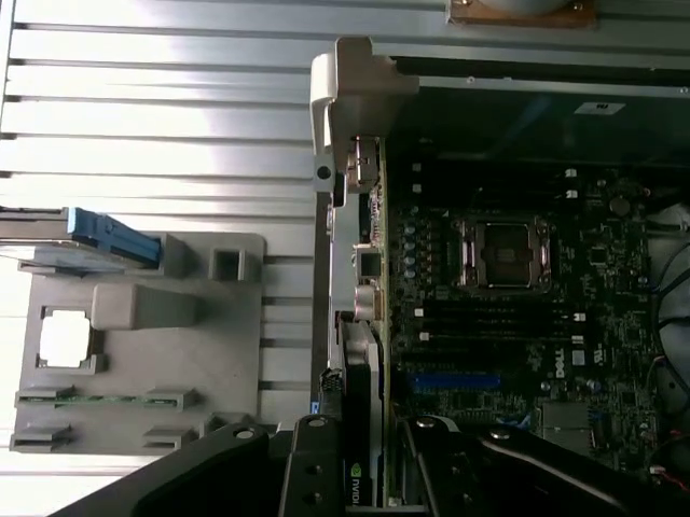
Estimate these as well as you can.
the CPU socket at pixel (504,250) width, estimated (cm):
8.5
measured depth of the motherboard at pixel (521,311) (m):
0.393
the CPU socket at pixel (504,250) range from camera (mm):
400
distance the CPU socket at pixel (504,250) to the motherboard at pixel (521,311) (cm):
5.9
